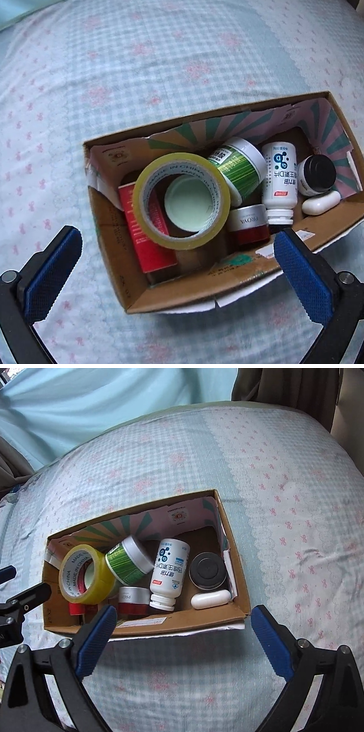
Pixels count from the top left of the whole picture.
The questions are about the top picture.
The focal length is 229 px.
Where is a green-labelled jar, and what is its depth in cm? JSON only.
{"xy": [241, 168], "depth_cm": 24.5}
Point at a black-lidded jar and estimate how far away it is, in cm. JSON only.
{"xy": [318, 172], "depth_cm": 26.5}
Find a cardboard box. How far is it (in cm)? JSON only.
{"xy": [253, 272], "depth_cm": 18.9}
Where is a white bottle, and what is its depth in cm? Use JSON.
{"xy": [279, 184], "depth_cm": 26.3}
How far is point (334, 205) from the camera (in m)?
0.262
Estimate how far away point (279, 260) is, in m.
0.102
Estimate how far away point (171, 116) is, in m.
0.334
